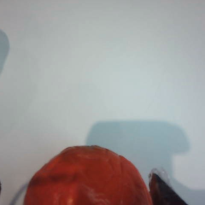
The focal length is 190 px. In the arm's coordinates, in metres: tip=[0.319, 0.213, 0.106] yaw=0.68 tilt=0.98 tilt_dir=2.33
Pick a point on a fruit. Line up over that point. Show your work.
Fruit: pixel (88, 176)
Where the gripper would land: (76, 177)
Gap right in the image ~ 0.006 m
Gap up in the image ~ 0.001 m
Image right, in the arm's axes = (cos(yaw), sin(yaw)) = (cos(0.68), sin(0.68)) = (0.778, 0.629)
Image up, in the arm's axes = (-sin(yaw), cos(yaw)) = (-0.629, 0.778)
Move = gap right * image right + gap up * image up = 0.006 * (0.778, 0.629) + 0.001 * (-0.629, 0.778) = (0.004, 0.005) m
New position = tip + move = (0.319, 0.213) + (0.004, 0.005) = (0.323, 0.218) m
Length of the move = sqrt(0.004**2 + 0.005**2) = 0.006 m
Lined up to begin with (within 0.02 m)? 0.006 < 0.02, so yes
